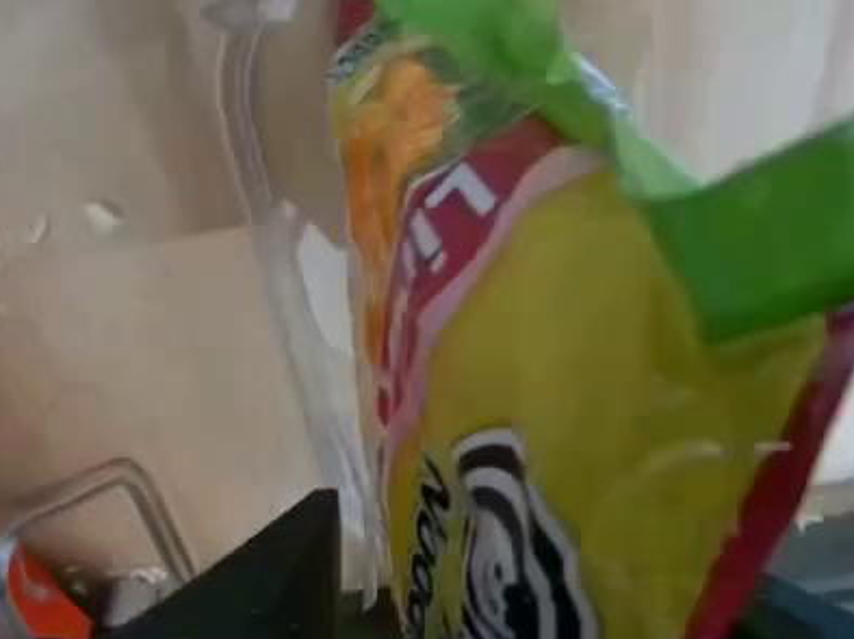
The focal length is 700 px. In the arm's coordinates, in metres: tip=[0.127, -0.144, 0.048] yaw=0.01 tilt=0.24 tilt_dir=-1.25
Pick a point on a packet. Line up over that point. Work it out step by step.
Packet: pixel (620, 317)
Where the gripper would land: (468, 513)
Offset right in the image ≈ 0.005 m
Offset up in the image ≈ 0.051 m
Image right, in the arm's axes = (cos(yaw), sin(yaw)) = (cos(0.01), sin(0.01)) = (1.000, 0.010)
Image up, in the arm's axes = (-sin(yaw), cos(yaw)) = (-0.010, 1.000)
Move = offset right · image right + offset up · image up = 0.005 · (1.000, 0.010) + 0.051 · (-0.010, 1.000) = (0.004, 0.051) m
New position = tip + move = (0.127, -0.144) + (0.004, 0.051) = (0.131, -0.093) m
Length of the move = √(0.004² + 0.051²) = 0.051 m
Already lined up (within 0.02 m)? 0.051 ≥ 0.02, so no
